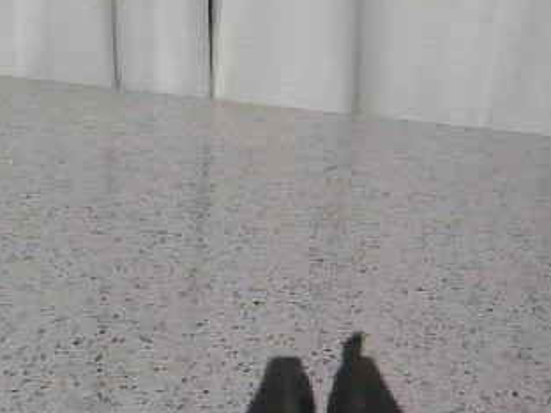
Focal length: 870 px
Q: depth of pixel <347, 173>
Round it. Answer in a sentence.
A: The distance from the camera to pixel <347, 173> is 0.50 m.
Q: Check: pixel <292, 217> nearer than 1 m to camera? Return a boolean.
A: True
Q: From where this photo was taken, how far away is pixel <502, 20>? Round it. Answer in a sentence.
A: The z-distance from the camera to pixel <502, 20> is 0.57 m.
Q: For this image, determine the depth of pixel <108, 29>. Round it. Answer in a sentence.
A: The z-distance from the camera to pixel <108, 29> is 0.63 m.
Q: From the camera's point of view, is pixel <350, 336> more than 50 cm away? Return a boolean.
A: False
